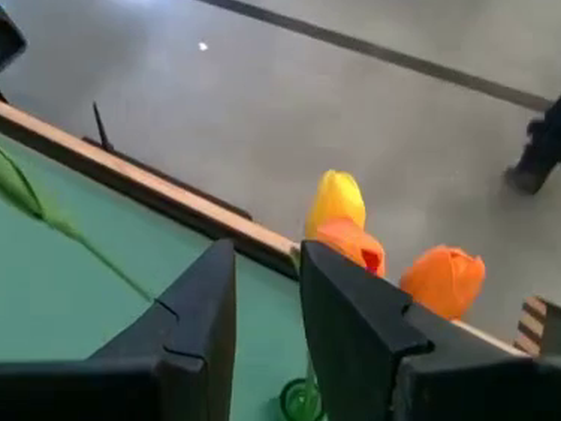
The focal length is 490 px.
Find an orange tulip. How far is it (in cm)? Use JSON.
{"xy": [442, 280], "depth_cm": 23.8}
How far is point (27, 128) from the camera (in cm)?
69.3
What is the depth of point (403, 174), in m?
1.637
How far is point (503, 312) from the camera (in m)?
1.369
